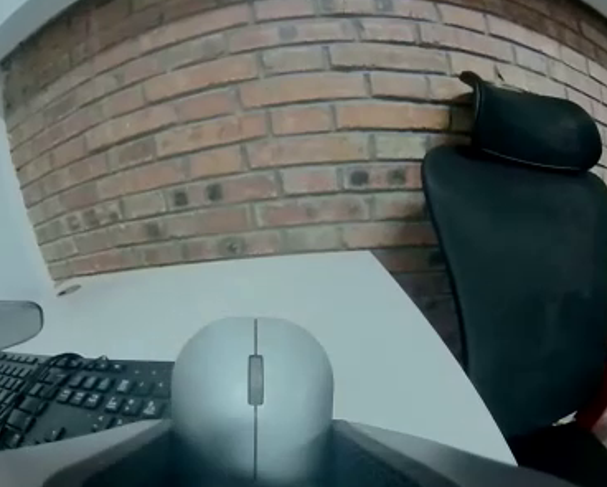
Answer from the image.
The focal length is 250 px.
Taking depth into account, the mouse at x=256, y=401 and the spot at pixel x=121, y=109 are 633 mm apart.
Taking depth into account, the spot at pixel x=91, y=273 and the spot at pixel x=126, y=126 are 394 mm apart.
Taking depth into account, the spot at pixel x=47, y=185 and the spot at pixel x=149, y=291 are 462 mm apart.
Taking depth into account, the spot at pixel x=86, y=243 and the spot at pixel x=238, y=139 are 468 mm apart.
